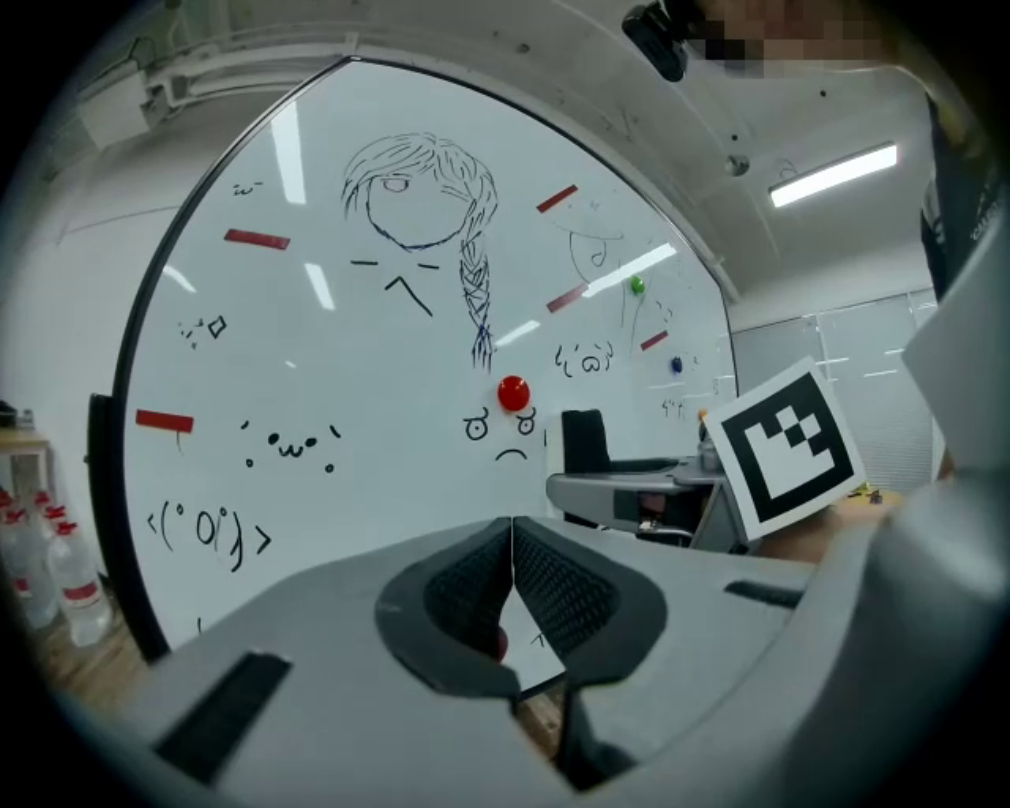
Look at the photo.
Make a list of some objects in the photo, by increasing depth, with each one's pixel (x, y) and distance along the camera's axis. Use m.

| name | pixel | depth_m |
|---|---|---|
| gray desk | [609, 499] | 0.136 |
| red round magnet | [513, 393] | 0.194 |

